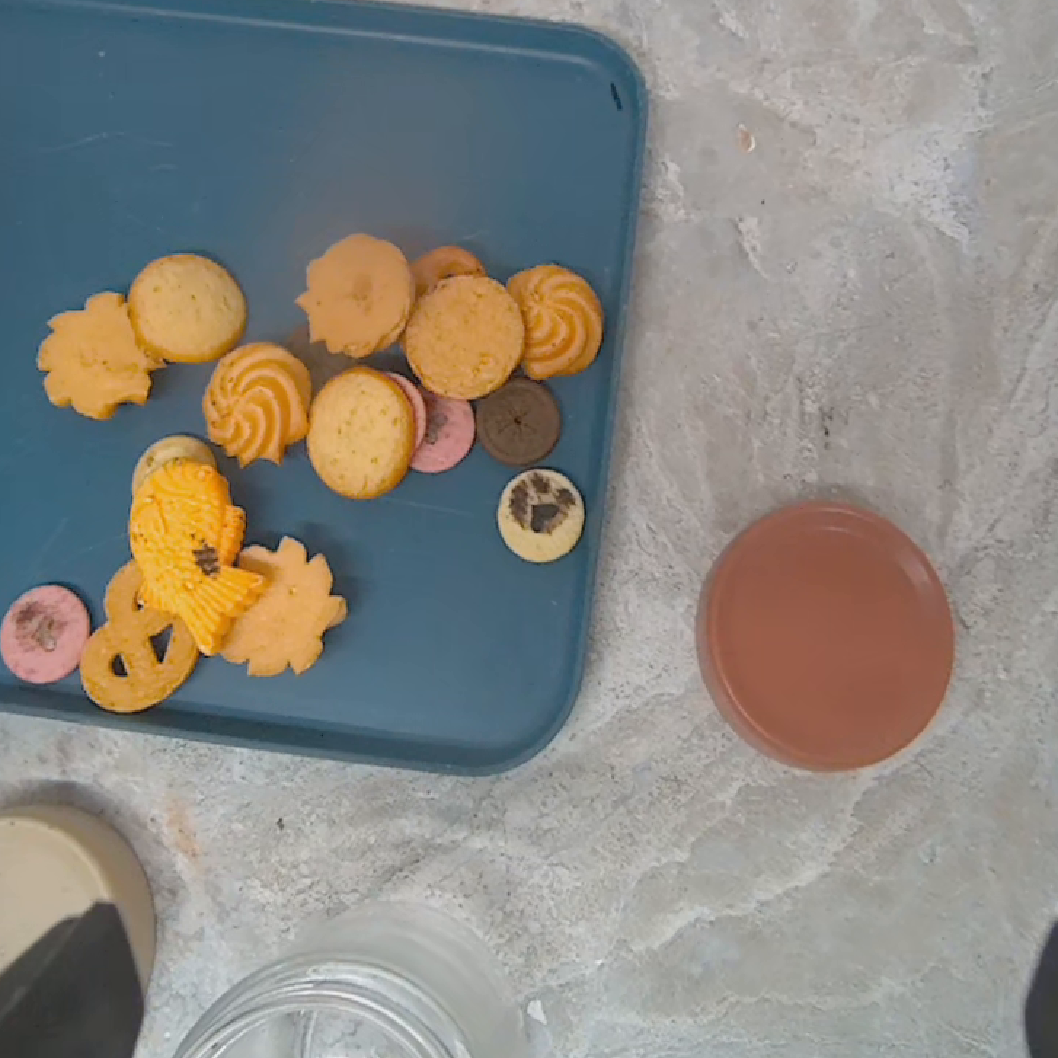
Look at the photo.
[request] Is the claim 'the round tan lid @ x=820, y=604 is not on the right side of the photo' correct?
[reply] No
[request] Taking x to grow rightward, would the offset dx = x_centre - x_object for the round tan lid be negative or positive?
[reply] Negative
